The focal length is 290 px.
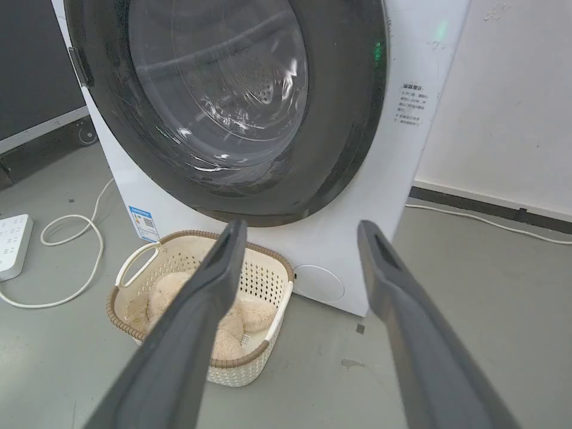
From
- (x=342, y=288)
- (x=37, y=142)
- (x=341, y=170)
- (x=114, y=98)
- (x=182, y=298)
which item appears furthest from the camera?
(x=37, y=142)

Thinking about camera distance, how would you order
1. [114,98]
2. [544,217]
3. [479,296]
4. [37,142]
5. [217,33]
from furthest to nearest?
1. [37,142]
2. [544,217]
3. [479,296]
4. [114,98]
5. [217,33]

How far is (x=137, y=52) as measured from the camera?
0.466 metres

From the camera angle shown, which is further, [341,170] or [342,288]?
[342,288]

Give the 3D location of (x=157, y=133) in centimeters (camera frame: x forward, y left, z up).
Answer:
(51.3, 22.5, 14.1)

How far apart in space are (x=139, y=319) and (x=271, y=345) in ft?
0.797

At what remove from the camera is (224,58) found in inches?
17.43

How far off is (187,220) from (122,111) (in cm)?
25.1

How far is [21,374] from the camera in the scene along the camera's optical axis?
54.3 cm

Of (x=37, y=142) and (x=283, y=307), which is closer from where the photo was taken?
(x=283, y=307)

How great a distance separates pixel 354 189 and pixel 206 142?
0.283 metres

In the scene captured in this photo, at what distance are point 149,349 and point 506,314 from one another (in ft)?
2.673

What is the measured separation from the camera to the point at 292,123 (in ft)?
1.447

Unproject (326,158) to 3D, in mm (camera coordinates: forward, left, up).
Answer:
(378, -52, 73)

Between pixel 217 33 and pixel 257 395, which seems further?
pixel 257 395

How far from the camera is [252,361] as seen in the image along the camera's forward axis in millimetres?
442

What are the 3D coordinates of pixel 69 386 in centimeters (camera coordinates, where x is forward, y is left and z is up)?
(52.9, 39.6, -31.4)

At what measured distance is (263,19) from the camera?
1.245 ft

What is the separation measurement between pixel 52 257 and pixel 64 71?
2.363 ft

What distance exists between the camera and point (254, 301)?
0.646 meters

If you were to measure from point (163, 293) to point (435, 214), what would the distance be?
0.817 m

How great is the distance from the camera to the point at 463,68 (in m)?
0.725

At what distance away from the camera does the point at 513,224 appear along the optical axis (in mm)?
880
